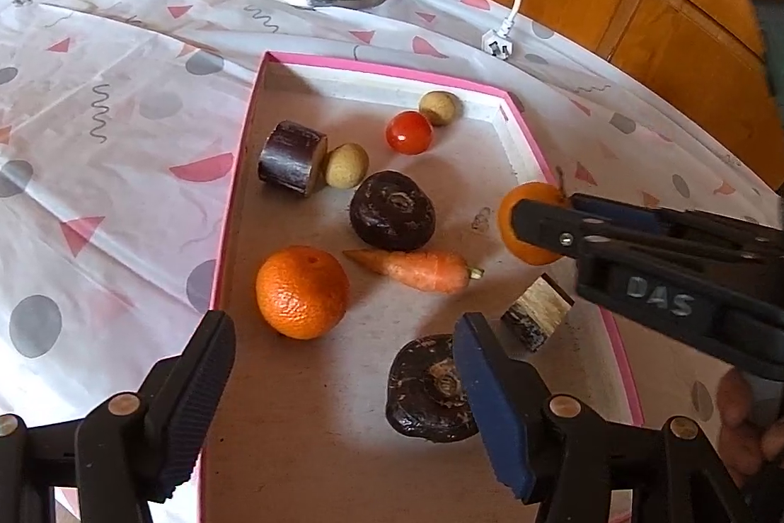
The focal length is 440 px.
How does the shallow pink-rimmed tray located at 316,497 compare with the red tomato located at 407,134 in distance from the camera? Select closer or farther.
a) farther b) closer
b
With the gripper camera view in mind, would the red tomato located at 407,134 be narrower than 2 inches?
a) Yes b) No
a
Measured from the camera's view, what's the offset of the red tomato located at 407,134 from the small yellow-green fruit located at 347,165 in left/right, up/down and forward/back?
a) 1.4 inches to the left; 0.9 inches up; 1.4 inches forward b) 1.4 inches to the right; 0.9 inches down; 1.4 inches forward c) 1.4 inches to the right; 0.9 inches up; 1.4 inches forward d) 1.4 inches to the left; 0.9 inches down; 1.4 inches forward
c
